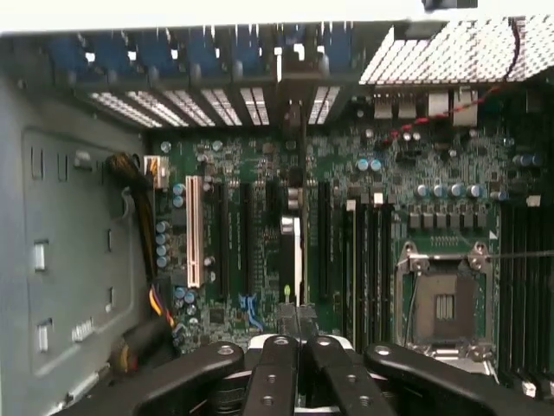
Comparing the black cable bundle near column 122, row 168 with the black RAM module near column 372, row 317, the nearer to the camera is the black cable bundle.
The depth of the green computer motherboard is 27 centimetres.
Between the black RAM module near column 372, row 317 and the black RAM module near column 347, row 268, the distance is 4 centimetres.
